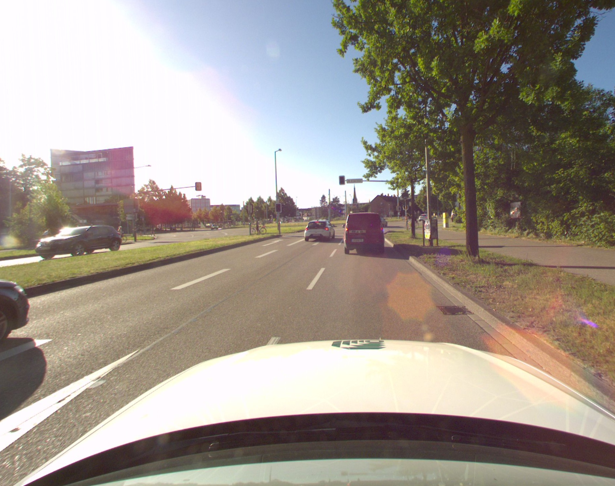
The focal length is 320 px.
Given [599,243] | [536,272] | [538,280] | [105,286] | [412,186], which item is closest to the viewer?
[538,280]

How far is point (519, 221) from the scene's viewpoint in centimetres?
1532

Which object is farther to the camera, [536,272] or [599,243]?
[599,243]

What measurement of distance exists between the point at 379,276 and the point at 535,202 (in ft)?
32.6

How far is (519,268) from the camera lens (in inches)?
291

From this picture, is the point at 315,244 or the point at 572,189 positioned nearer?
the point at 572,189

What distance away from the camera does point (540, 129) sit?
7.60 meters

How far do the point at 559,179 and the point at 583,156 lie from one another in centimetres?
103

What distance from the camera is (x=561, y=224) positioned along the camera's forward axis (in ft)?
36.7

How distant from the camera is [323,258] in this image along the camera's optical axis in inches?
495

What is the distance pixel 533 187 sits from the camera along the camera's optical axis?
13.4 meters

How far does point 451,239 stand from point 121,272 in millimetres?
14835

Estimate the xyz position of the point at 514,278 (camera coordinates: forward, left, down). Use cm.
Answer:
(657, -459, 79)

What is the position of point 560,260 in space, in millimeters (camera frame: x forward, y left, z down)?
(7898, -6922, 491)

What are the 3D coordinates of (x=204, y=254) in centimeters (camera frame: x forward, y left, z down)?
(1573, 461, 48)

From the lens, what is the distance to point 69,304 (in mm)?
6899

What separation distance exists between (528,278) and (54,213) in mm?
45682

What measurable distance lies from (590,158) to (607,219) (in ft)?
6.93

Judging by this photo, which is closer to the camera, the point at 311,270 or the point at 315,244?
the point at 311,270

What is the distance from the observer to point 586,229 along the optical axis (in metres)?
9.48

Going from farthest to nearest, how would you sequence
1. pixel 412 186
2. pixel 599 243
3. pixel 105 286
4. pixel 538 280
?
1. pixel 412 186
2. pixel 599 243
3. pixel 105 286
4. pixel 538 280

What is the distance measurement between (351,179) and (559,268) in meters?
28.6

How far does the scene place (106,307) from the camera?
6.49 m
